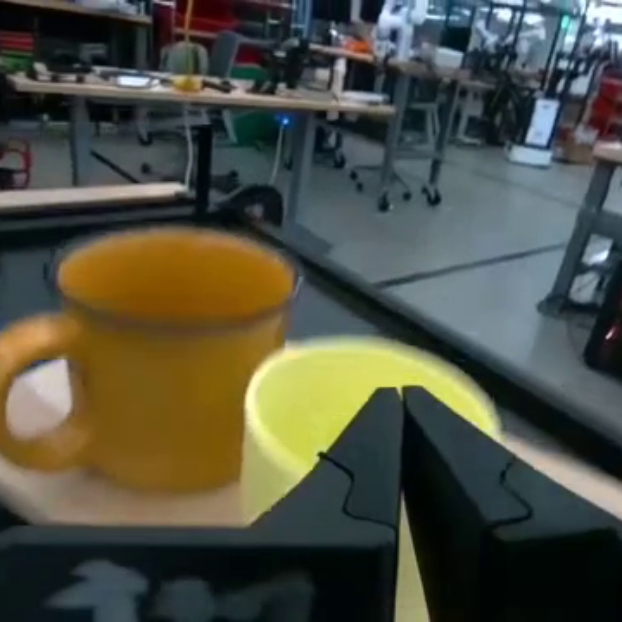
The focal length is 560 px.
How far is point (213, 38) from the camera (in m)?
3.56
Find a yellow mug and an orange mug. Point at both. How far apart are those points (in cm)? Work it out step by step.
Yellow mug: at (315, 380), depth ≈ 22.1 cm
Orange mug: at (165, 329), depth ≈ 20.6 cm
Offset in the image plane ≈ 5.9 cm
Depth offset = 22.1 - 20.6 = 1.5 cm
Distance = sqrt(offset in the image plane^2 + depth offset^2) = sqrt(5.9^2 + 1.5^2) = 6.1 cm
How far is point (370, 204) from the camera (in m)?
3.87
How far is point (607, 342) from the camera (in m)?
2.33
